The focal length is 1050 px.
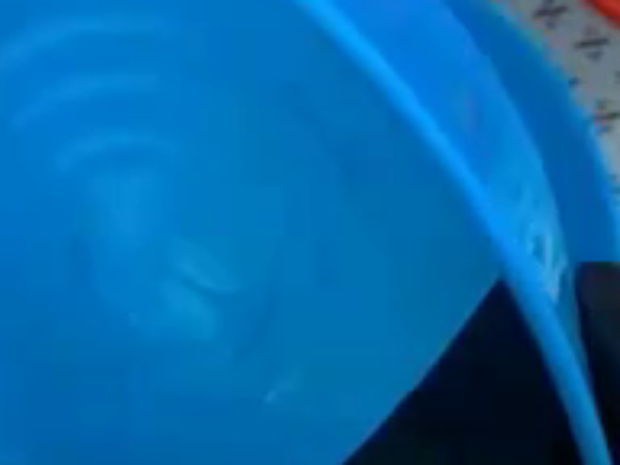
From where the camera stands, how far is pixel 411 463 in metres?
0.07

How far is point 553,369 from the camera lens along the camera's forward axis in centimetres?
7.1

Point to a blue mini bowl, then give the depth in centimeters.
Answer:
(11,179), 14.3 centimeters

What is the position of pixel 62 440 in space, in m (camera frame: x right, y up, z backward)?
(-0.032, -0.028, -0.152)

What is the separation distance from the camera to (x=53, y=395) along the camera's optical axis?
151mm

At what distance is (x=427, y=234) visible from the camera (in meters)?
0.13

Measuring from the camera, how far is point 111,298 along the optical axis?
14.6 cm

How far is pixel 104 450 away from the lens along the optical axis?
0.494 feet

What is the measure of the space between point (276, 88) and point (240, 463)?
5.1 cm

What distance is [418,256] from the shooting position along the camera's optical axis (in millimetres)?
128

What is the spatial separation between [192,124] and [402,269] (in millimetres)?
32

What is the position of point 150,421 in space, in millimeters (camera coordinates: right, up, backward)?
(-20, -25, -149)

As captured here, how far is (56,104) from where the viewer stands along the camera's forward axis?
13.7cm

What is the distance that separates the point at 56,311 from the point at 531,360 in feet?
0.28
